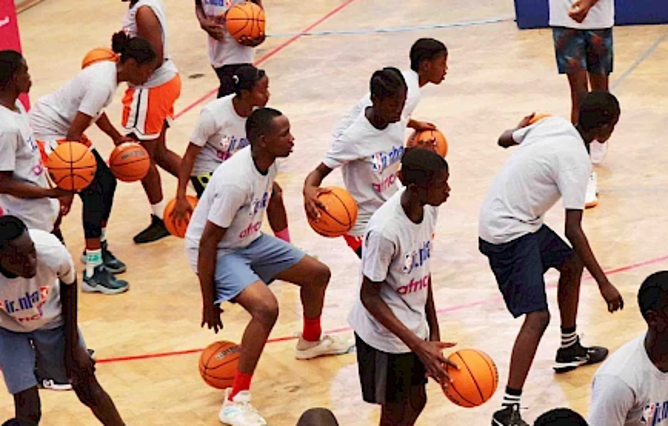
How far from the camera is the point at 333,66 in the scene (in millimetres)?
14958

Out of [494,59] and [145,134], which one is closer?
[145,134]

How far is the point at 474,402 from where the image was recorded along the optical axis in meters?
7.41

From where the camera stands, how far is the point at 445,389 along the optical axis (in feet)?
24.4

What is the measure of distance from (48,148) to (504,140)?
9.40ft

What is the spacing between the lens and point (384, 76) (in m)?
8.64

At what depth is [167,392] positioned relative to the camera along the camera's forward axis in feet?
30.6

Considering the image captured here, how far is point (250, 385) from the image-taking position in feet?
29.3

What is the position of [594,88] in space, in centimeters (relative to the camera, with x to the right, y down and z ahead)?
(176, -84, 1169)

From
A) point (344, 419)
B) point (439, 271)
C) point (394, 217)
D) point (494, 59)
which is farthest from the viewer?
point (494, 59)

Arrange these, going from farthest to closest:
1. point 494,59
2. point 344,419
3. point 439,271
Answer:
point 494,59, point 439,271, point 344,419

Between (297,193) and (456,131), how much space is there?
61.4 inches

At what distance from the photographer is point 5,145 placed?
9.47m

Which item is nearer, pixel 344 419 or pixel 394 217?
pixel 394 217

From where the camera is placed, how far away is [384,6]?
16744 mm

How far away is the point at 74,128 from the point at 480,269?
2556mm

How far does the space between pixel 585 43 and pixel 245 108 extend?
311 centimetres

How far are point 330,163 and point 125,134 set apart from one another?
8.96ft

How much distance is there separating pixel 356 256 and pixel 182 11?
7389mm

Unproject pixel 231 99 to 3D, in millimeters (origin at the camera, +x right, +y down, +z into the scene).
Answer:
(-569, -634, 9682)

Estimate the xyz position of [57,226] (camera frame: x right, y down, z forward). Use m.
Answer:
(-1.66, 0.08, 10.46)

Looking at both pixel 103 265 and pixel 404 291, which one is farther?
pixel 103 265

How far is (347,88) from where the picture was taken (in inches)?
561
